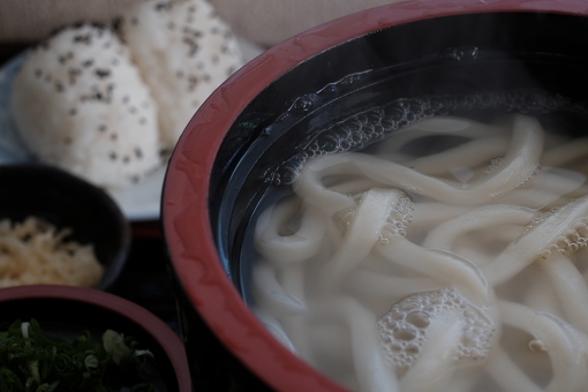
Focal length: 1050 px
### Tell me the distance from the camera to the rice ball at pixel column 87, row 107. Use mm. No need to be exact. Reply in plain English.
484 mm.

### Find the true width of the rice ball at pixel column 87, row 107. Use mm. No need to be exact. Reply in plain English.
Probably around 78 mm.

